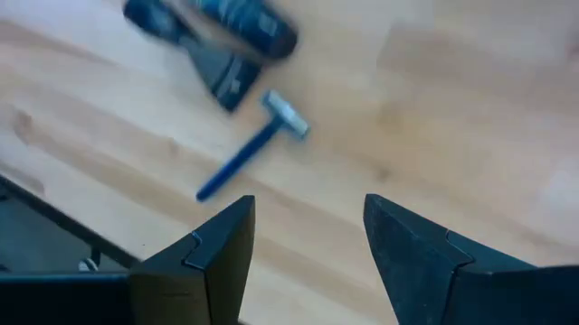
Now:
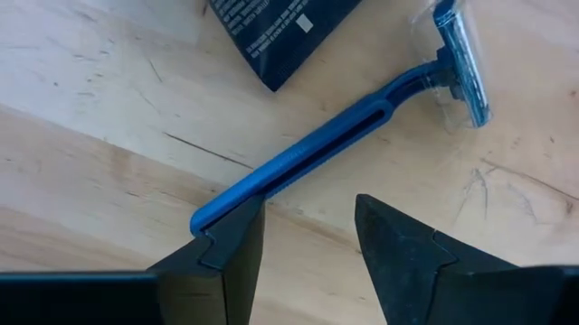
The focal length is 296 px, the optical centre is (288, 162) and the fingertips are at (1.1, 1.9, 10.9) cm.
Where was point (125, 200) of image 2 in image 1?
[176, 167]
